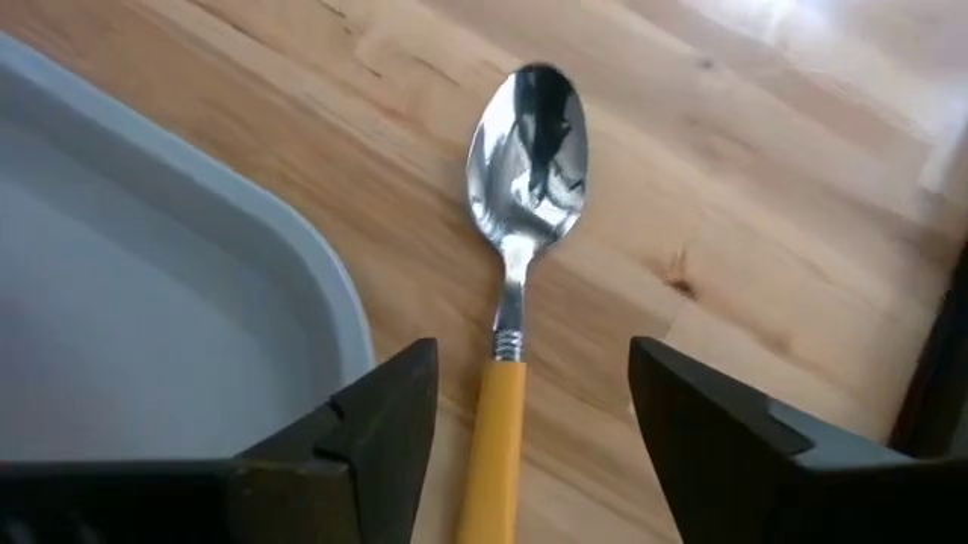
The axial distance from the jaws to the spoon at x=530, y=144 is seven centimetres.
